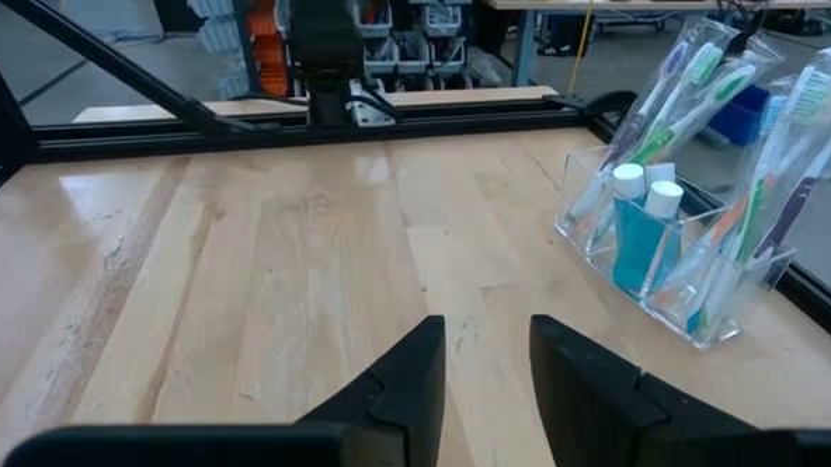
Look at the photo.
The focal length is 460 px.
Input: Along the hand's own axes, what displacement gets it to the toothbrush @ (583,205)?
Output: 11.5 centimetres to the right, 4.6 centimetres down and 30.4 centimetres forward
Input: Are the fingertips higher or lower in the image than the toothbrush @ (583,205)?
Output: lower
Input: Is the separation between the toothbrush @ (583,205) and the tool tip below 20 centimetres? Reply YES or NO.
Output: NO
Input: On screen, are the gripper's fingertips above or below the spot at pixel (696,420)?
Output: above
